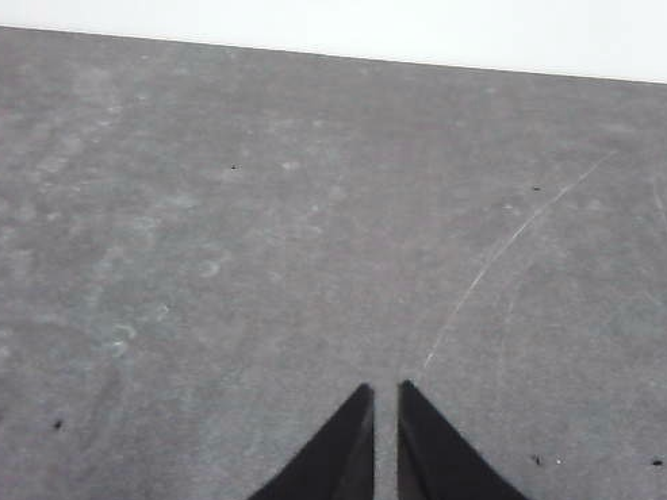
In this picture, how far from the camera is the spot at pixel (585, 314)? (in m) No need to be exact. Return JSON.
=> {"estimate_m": 0.33}
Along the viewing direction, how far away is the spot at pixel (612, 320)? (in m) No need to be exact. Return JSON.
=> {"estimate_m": 0.33}
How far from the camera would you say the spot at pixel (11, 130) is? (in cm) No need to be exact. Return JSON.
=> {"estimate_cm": 47}
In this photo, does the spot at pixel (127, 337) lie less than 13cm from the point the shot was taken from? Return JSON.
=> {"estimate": false}
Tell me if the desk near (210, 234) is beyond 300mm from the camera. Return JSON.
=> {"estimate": true}
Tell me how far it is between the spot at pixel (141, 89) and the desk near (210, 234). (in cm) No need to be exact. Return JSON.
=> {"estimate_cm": 24}
